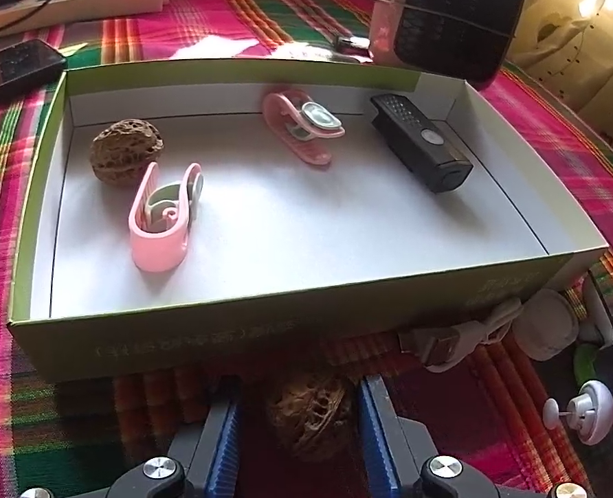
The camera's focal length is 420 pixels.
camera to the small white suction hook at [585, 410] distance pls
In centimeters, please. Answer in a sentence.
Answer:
The depth of the small white suction hook at [585, 410] is 12.7 cm.
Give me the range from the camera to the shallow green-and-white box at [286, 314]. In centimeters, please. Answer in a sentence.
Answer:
Measured from the camera, the shallow green-and-white box at [286, 314] is 11.7 cm away.
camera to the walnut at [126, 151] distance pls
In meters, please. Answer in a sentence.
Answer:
Measured from the camera, the walnut at [126, 151] is 0.155 m away.
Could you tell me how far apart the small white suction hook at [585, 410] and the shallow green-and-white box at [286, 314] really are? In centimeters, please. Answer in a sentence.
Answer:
The straight-line distance between the small white suction hook at [585, 410] and the shallow green-and-white box at [286, 314] is 12.1 cm.
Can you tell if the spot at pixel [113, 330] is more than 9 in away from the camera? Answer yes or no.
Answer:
No.
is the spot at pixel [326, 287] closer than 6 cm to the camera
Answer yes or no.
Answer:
No.
